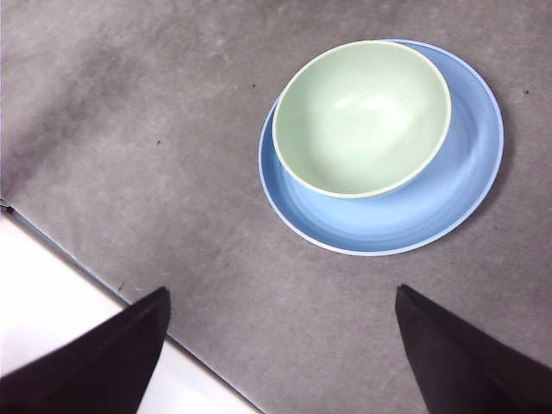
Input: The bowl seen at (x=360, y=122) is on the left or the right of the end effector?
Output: right
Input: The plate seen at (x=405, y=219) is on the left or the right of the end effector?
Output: right
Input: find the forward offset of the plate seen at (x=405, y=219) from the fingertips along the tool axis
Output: 7.4 inches
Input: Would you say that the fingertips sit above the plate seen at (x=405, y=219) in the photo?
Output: no
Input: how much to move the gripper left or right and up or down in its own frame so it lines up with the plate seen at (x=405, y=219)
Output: right 3.9 inches / down 2.1 inches
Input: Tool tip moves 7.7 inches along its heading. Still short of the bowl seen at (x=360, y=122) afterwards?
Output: yes
